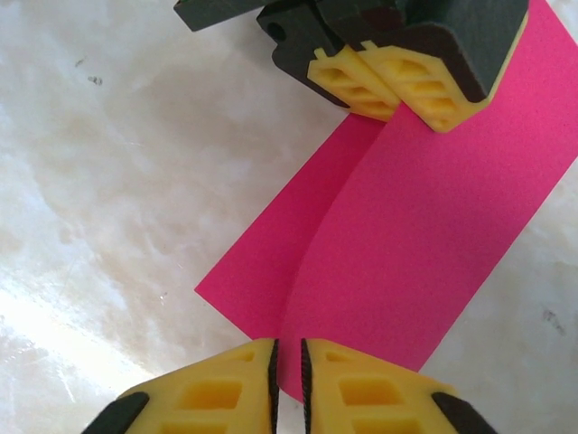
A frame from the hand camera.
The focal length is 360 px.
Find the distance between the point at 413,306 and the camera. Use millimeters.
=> 141 mm
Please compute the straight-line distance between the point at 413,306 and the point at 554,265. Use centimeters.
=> 8.5 cm
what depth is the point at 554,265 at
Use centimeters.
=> 16.9 cm
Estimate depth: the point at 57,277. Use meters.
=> 0.136 m
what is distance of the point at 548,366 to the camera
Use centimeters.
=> 16.2 cm
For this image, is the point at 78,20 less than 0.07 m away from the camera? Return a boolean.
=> false
